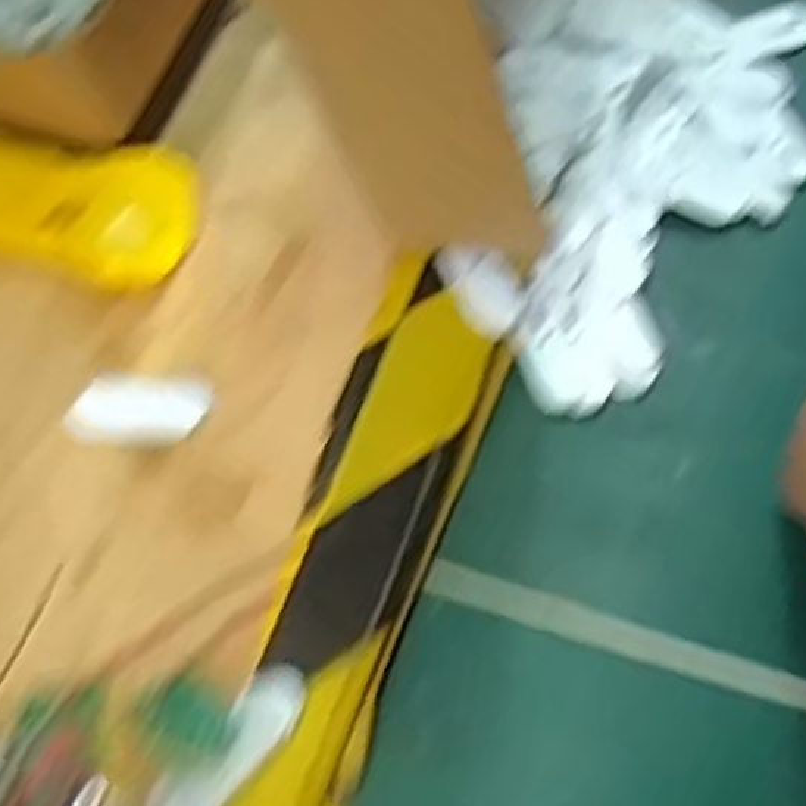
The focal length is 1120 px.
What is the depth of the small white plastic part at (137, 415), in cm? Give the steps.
Edges: (68, 407), (207, 414)
Physical size ≈ 5.1 cm
Size in the image = √((207 - 68)² + (414 - 407)²) = 139 px
Distance from the camera = focal length × physical size / size in the image = 1120 × 5.1 / 139 = 41.1 cm
